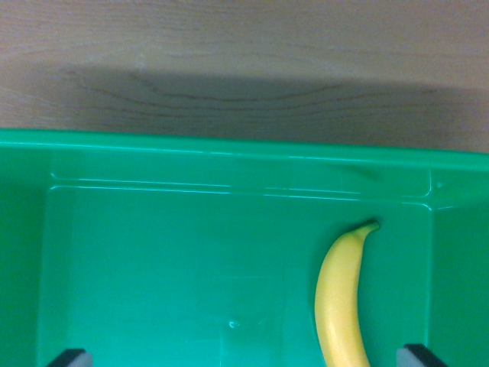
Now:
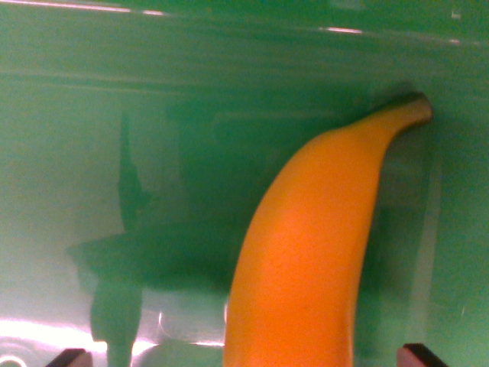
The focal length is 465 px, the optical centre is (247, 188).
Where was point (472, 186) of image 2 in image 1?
[399, 251]
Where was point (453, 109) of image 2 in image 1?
[389, 224]
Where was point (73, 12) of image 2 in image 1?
[261, 197]
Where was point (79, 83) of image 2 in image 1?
[262, 219]
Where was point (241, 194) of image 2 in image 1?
[316, 255]
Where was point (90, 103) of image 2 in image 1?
[266, 225]
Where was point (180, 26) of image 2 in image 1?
[295, 200]
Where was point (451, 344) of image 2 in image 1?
[396, 310]
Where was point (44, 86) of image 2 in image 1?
[251, 220]
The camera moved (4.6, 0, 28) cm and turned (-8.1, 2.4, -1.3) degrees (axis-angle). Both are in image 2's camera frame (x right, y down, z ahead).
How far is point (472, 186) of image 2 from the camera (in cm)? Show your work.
Match in image 1: (399, 251)
Lens distortion: small
With the camera's turn undone = (399, 251) rotated by (8.1, -2.4, 1.3) degrees = (376, 188)
Shift in x = 376 − 472 = -96 px
Pixels from centre = 376 − 247 = 129 px
Depth = (focal length × move right − pixels from centre × move ahead) ÷ shift = (465 × 4.6 − 129 × 28) ÷ (-96) = (2139 − 3612) ÷ (-96) = -1473 ÷ (-96) = 15.3 cm
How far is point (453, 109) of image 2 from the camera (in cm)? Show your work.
Match in image 1: (389, 224)
Lens distortion: small
With the camera's turn undone = (389, 224) rotated by (8.1, -2.4, 1.3) degrees = (368, 161)
Shift in x = 368 − 453 = -85 px
Pixels from centre = 368 − 247 = 121 px
Depth = (focal length × move right − pixels from centre × move ahead) ÷ shift = (465 × 4.6 − 121 × 28) ÷ (-85) = (2139 − 3388) ÷ (-85) = -1249 ÷ (-85) = 14.7 cm
